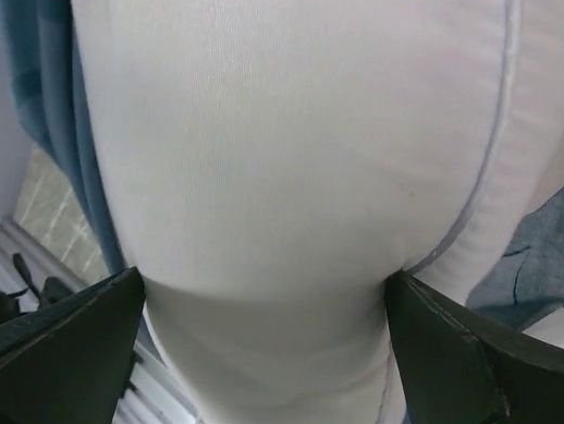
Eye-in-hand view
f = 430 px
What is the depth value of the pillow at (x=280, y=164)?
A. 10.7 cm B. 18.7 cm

A

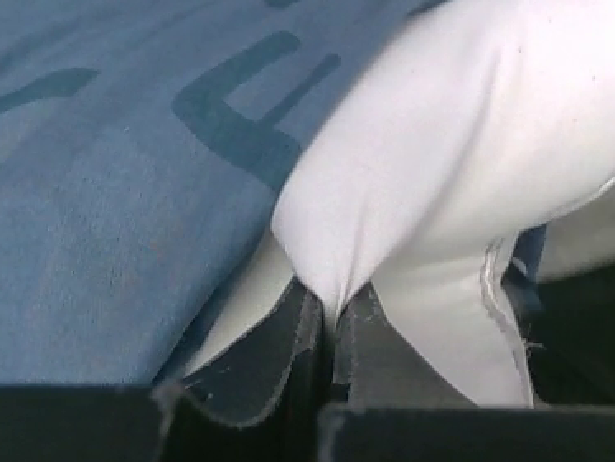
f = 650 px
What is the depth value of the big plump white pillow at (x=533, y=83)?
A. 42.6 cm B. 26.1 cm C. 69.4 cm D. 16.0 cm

D

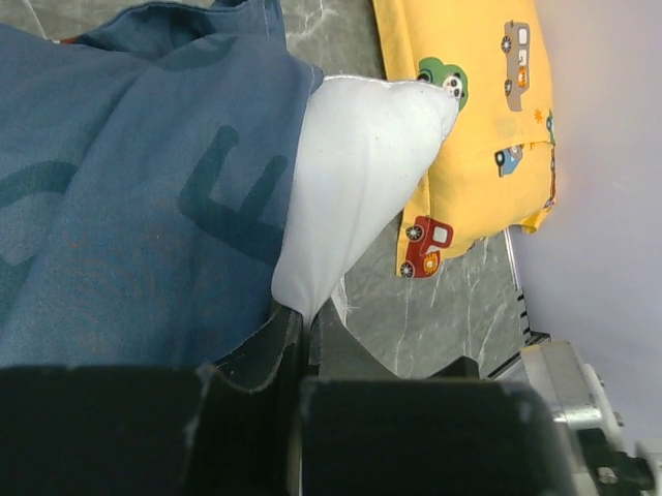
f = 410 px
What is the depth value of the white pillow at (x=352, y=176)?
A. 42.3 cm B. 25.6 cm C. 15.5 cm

C

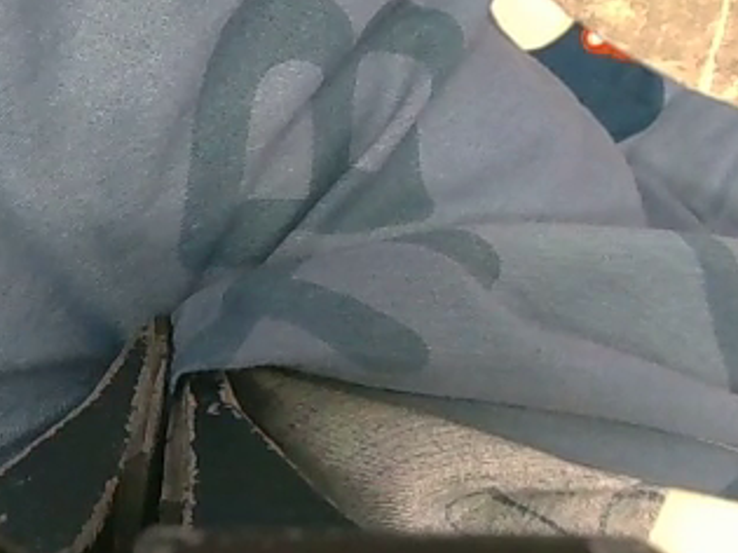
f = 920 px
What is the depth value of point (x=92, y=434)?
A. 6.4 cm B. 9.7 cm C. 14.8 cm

B

